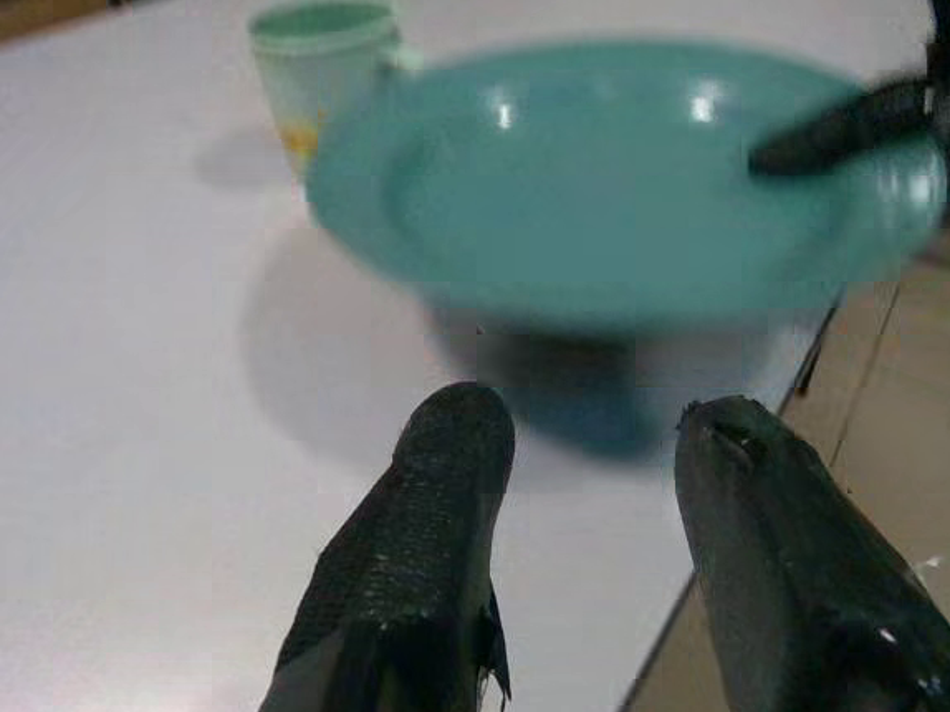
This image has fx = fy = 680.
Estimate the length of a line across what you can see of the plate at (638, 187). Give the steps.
Physical size: about 22.5 cm
Endpoints: (307, 187), (945, 187)
Apparent size = 945 - 307 = 638 px
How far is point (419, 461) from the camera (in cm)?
7.7
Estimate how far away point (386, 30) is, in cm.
33.1
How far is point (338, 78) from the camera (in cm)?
32.9
